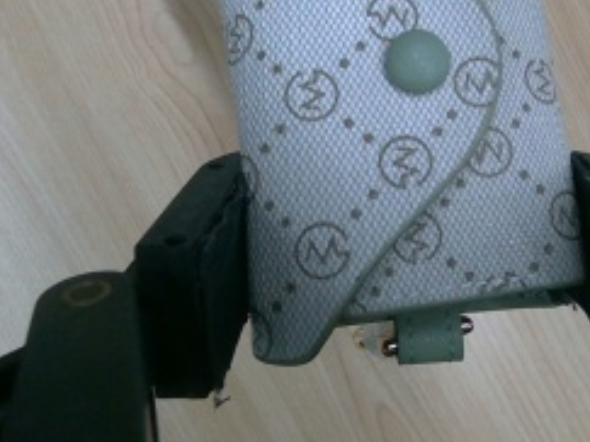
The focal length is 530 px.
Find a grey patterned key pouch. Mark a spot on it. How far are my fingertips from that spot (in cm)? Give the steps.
Where the fingertips would meet: pixel (409, 193), depth ≈ 11.2 cm
Grey patterned key pouch: pixel (413, 219), depth ≈ 8.2 cm
Ahead = object depth − fingertip depth = 8.2 − 11.2 = -3.0 cm
Right of the fingertips ≈ -0.2 cm
Down from the fingertips ≈ 0.2 cm
Total distance = √(ahead² + right² + down²) = √((-3.0)² + (-0.2)² + 0.2²) = 3.0 cm
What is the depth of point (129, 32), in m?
0.214
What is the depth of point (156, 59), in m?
0.216
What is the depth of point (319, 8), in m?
0.085
